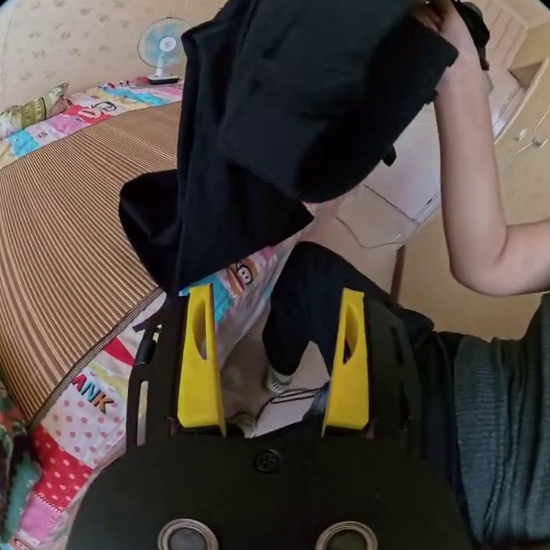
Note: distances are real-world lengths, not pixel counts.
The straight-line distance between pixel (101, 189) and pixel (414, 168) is 282.8 centimeters.
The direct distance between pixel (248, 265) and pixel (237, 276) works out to 4.3 centimeters.
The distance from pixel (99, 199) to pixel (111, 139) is 42.1 centimeters.
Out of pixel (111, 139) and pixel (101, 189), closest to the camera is pixel (101, 189).
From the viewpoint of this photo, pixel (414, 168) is 210.6 centimeters away.
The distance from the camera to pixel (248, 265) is 54.5 centimeters.
